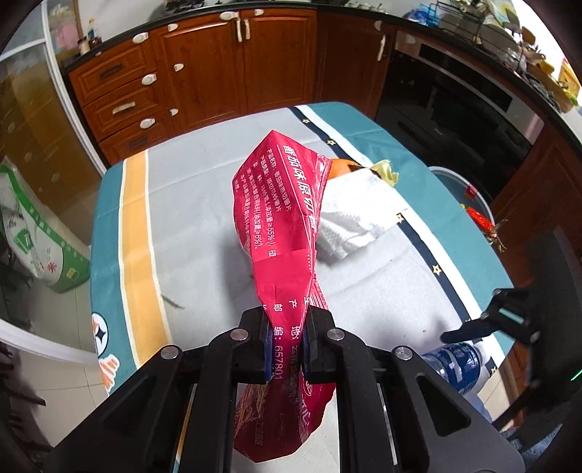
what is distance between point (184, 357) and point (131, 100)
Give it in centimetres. about 115.2 centimetres
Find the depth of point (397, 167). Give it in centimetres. about 34.1 centimetres
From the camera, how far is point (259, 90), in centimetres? about 101.5 centimetres
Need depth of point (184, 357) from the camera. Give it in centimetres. about 6.5 centimetres
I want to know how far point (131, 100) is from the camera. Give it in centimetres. about 71.3 centimetres
